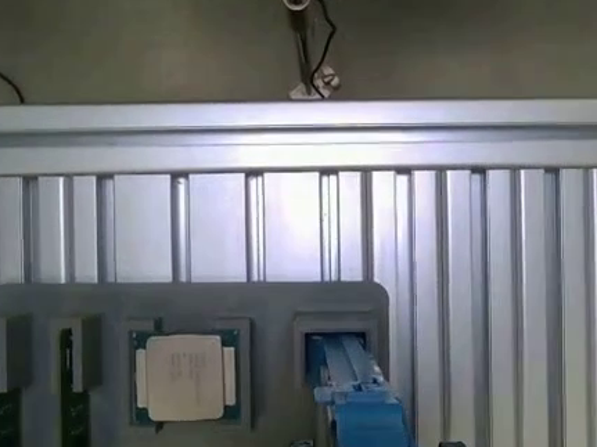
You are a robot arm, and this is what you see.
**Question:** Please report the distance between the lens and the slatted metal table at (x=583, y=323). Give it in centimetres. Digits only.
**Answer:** 27.8

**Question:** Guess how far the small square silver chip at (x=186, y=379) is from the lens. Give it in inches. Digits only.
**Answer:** 10.3

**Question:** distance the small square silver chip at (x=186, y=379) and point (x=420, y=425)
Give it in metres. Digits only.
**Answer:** 0.123

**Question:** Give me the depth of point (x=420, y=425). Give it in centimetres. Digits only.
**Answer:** 27.9

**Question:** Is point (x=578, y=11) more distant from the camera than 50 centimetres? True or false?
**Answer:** True.

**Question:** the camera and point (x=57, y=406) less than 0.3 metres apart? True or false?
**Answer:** True.

